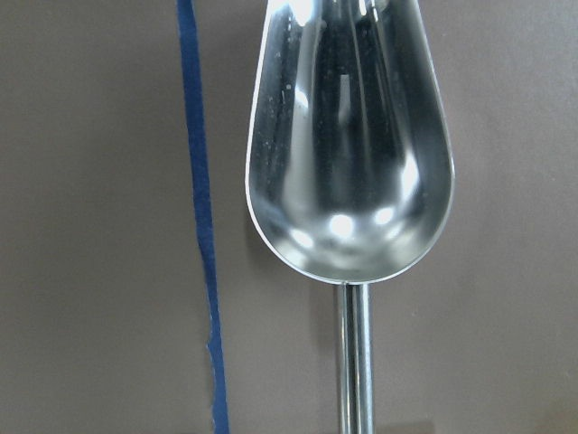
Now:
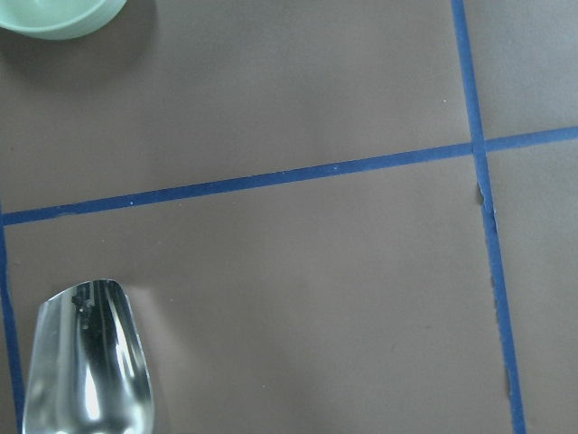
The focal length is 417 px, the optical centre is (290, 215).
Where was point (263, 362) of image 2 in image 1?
[554, 147]
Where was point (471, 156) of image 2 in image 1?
out of view
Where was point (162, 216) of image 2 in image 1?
out of view
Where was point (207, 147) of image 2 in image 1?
out of view
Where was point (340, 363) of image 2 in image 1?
out of view
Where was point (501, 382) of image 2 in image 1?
out of view
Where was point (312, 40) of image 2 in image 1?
out of view
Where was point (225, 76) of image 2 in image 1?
out of view
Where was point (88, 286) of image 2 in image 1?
out of view
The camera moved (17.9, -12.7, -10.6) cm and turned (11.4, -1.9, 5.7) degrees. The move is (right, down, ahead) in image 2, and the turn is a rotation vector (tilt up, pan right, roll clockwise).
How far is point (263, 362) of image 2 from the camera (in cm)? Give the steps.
In image 1: (554, 147)
Lens distortion: small
With the camera's turn undone = (554, 147) rotated by (-11.4, 1.9, -5.7) degrees = (565, 203)
Disparity in x = 565 - 263 = 302 px
Pixels from centre = 565 - 290 = 275 px
Depth = (focal length · move right - pixels from centre · move ahead) / disparity = (417 · 17.9 - 275 · (-10.6)) / 302 = (7464.3 - (-2915)) / 302 = 10379.3 / 302 = 34.4 cm
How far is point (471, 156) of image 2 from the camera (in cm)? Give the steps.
In image 1: out of view, so can't triangulate
Estimated depth ≈ 34.2 cm
